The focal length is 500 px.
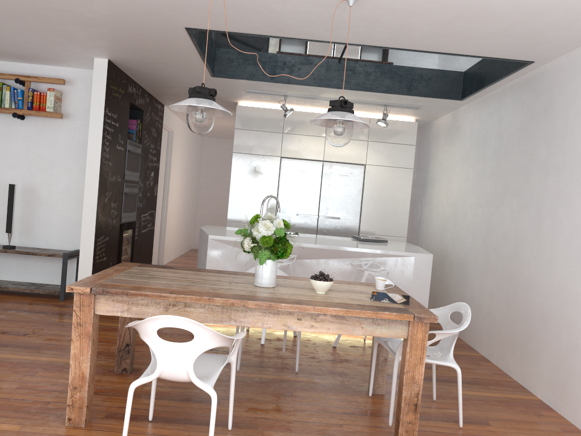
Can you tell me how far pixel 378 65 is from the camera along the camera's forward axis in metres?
5.39

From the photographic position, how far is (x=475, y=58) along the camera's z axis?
4935 millimetres

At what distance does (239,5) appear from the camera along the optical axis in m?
3.31

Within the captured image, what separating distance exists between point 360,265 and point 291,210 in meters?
2.04

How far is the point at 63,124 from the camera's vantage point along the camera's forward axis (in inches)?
220

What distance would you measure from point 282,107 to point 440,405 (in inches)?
148

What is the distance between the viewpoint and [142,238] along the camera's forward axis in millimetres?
6921

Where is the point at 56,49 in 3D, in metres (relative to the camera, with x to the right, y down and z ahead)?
(-2.24, -1.62, 4.82)

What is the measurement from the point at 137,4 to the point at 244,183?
335cm

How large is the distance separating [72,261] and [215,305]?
366 centimetres

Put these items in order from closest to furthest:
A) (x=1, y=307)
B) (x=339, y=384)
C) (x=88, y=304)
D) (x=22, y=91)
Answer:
(x=88, y=304) → (x=339, y=384) → (x=1, y=307) → (x=22, y=91)

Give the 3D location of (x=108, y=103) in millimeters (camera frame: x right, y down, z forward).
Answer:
(-1857, -1167, 5137)

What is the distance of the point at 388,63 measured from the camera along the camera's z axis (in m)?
5.37

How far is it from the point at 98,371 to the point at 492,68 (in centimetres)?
417

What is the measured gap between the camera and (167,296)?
2545 mm

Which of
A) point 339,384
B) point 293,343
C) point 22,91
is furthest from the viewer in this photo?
point 22,91

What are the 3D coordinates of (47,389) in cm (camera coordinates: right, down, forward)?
(-146, 103, 302)

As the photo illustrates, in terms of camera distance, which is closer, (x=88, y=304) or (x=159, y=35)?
(x=88, y=304)

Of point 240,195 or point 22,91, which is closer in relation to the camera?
point 22,91

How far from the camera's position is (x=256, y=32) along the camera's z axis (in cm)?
382

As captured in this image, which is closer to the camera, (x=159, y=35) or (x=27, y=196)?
(x=159, y=35)

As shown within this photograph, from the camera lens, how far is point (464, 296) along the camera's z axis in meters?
5.20

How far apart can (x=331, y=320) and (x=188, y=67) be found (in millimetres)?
3447
